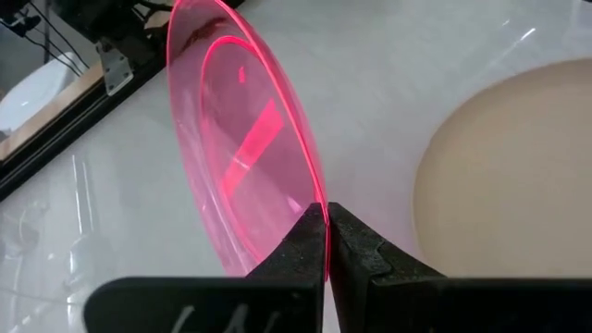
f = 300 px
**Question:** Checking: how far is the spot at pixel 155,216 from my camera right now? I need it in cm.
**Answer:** Approximately 32.6 centimeters

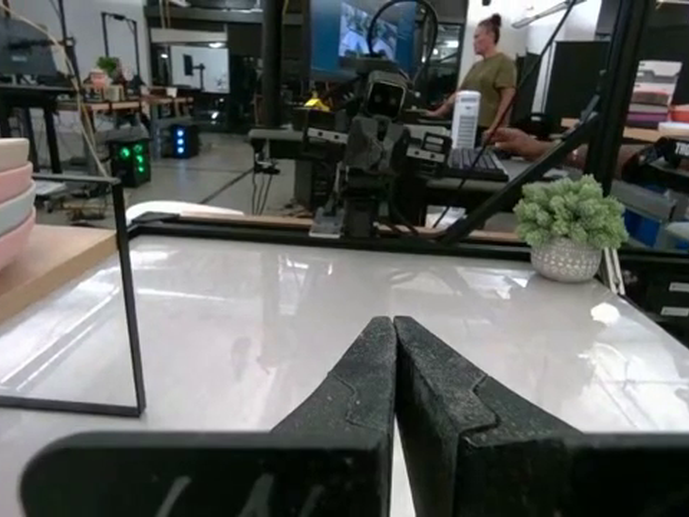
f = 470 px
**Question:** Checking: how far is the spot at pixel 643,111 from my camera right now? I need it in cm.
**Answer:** Approximately 245.7 centimeters

